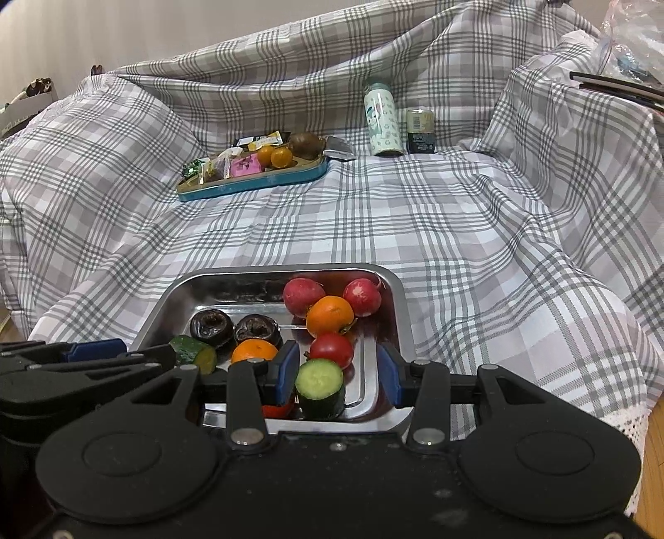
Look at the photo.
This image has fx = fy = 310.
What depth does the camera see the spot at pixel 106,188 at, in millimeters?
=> 451 millimeters
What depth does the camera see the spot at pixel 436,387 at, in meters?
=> 0.079 meters
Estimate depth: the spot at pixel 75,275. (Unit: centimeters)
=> 39.2 centimeters
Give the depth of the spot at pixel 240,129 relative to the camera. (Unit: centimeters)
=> 67.9 centimeters
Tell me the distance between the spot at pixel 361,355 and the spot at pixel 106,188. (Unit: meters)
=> 0.554 meters
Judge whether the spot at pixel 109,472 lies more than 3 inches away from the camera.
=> No
